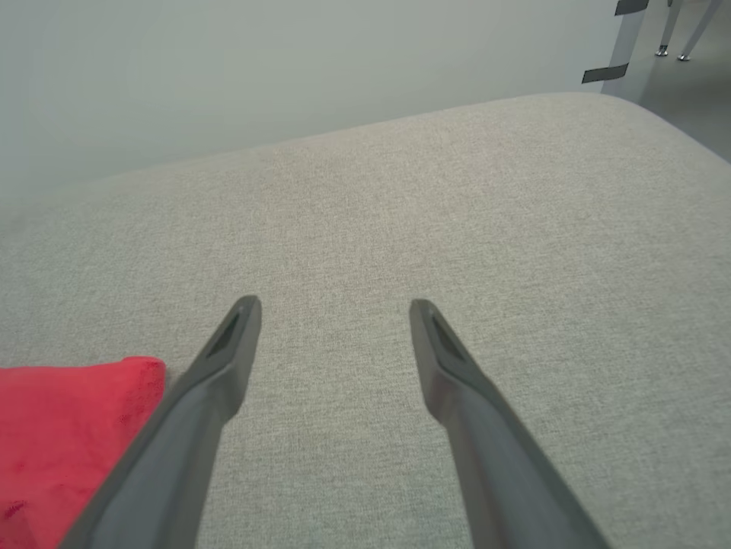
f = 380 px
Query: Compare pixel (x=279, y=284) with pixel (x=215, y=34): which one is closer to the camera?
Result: pixel (x=279, y=284)
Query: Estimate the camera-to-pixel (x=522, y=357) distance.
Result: roughly 8.3 in
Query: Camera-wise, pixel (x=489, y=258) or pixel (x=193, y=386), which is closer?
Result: pixel (x=193, y=386)
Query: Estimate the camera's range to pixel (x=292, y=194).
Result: roughly 12.9 in
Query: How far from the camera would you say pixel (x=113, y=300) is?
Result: roughly 10.2 in
